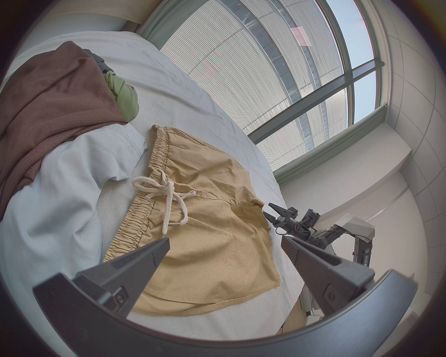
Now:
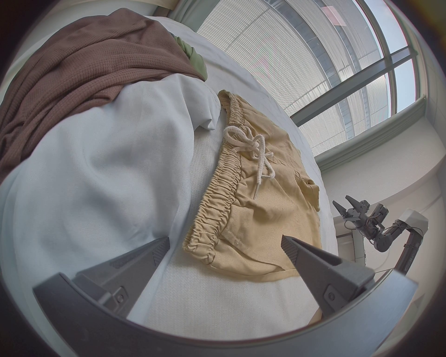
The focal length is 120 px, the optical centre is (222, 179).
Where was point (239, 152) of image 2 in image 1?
[154, 197]
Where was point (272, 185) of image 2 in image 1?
[192, 226]
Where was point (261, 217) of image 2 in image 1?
[172, 262]
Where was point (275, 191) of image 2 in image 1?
[199, 230]
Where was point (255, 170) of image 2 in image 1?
[162, 219]
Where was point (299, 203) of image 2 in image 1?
[239, 231]
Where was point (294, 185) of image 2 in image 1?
[227, 217]
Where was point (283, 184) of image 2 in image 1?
[211, 220]
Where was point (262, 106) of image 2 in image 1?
[208, 132]
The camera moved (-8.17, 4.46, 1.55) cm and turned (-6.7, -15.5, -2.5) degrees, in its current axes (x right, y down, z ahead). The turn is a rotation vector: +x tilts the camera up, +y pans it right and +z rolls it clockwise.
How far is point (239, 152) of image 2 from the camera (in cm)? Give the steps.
Match in image 1: (154, 197)
Lens distortion: too large to triangulate
Depth by eye ≈ 17.4 cm
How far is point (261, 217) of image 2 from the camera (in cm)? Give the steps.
Match in image 1: (172, 262)
Lens distortion: too large to triangulate
Depth by eye ≈ 14.5 cm
